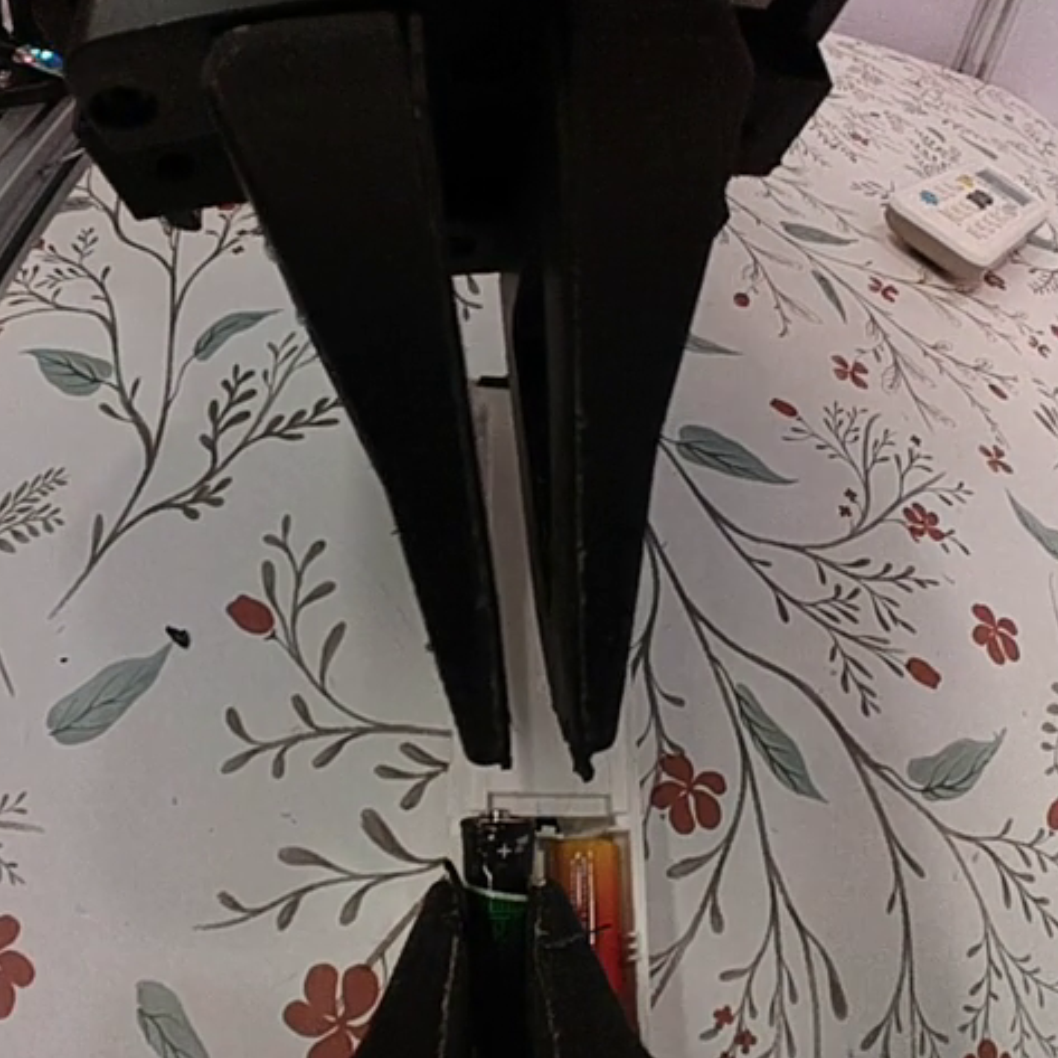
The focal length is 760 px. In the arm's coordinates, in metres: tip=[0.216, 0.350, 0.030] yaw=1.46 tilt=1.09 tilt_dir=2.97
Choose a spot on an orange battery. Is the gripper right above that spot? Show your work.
Orange battery: pixel (584, 864)
Going straight down, the gripper lands at: (496, 908)
Gap right in the image ≈ 0.012 m
Gap up in the image ≈ 0.006 m
Image right, in the arm's axes = (cos(yaw), sin(yaw)) = (cos(1.46), sin(1.46)) = (0.111, 0.994)
Image up, in the arm's axes = (-sin(yaw), cos(yaw)) = (-0.994, 0.111)
Move = gap right × image right + gap up × image up = 0.012 × (0.111, 0.994) + 0.006 × (-0.994, 0.111) = (-0.005, 0.013) m
Goal = tip + move = (0.216, 0.350) + (-0.005, 0.013) = (0.211, 0.363) m
Length of the move = √((-0.005)² + 0.013²) = 0.014 m
Lined up (within 0.02 m)? 0.014 < 0.02, so yes
